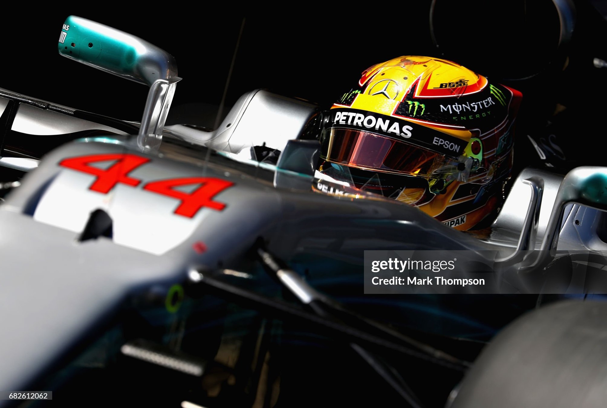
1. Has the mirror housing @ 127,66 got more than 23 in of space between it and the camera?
Yes.
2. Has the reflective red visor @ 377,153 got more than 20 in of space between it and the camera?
Yes.
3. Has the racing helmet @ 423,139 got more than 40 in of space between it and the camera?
Yes.
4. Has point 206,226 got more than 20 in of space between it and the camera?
Yes.
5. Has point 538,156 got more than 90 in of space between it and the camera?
No.
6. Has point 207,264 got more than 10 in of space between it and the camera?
Yes.
